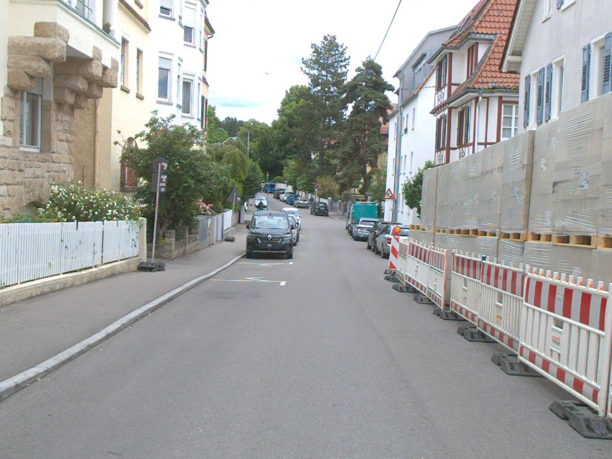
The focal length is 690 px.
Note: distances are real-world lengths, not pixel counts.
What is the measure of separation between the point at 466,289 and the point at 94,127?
50.0 ft

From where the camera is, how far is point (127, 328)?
968 cm

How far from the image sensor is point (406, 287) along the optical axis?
15.9 meters

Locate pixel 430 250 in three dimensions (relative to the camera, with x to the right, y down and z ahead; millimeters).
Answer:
(2579, 413, 14286)

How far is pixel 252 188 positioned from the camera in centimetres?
5665

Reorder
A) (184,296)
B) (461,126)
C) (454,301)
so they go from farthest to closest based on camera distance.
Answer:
(461,126), (184,296), (454,301)

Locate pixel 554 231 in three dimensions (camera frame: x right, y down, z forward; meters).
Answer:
(2.86, 0.03, 7.94)

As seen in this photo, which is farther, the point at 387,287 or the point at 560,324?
the point at 387,287

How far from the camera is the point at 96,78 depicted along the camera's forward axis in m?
17.3

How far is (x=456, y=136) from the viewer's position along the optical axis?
33.9 m

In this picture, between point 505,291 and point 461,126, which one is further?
point 461,126

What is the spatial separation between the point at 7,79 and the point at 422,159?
33.8 m

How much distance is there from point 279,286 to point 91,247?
169 inches

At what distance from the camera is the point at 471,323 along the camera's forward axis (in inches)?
440

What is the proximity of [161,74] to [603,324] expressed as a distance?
27326 millimetres

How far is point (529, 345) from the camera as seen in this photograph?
7.32 metres

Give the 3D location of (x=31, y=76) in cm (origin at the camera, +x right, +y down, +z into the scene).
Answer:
(-578, -309, 1475)

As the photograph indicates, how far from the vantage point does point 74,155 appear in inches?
737

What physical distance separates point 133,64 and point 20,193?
33.5 ft

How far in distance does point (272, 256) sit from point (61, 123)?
11819 mm

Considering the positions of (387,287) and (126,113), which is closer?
(387,287)

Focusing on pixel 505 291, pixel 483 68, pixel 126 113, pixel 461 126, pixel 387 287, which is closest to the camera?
pixel 505 291

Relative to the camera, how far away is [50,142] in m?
17.2
